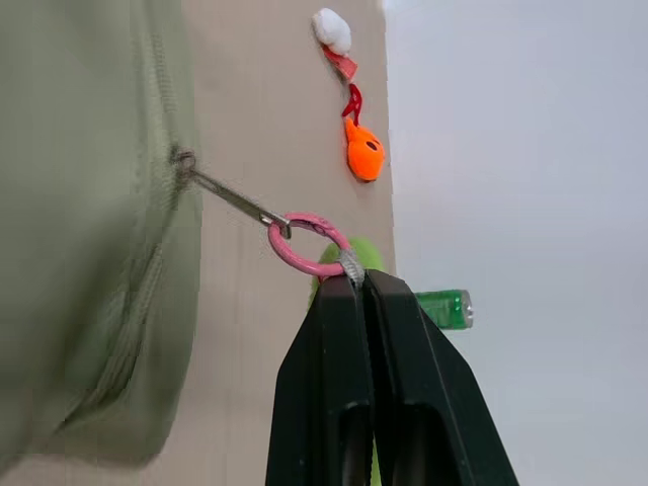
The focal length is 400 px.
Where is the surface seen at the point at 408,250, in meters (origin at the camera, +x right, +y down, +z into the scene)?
(0.159, 0.012, 0.719)

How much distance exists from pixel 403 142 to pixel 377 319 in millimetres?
753

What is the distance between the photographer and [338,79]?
623mm

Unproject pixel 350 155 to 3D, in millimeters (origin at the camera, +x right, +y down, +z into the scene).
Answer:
(47, -133, 603)

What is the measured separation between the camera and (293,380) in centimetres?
6.5

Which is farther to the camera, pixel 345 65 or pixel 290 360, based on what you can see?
pixel 345 65

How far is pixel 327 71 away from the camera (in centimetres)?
59.1

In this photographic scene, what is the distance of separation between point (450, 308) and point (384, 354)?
508 millimetres

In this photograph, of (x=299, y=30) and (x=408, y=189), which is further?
(x=408, y=189)

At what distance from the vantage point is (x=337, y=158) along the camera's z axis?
57.9cm

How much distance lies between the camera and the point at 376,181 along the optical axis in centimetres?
69.7

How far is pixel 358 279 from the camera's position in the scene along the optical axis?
3.46 inches

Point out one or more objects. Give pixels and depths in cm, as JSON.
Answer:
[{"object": "plush", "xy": [367, 154], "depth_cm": 60.7}]

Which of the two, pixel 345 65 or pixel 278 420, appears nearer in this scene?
pixel 278 420

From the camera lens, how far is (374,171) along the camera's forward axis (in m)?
0.62

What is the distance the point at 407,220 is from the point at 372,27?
0.41 m

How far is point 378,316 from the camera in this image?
0.07 metres
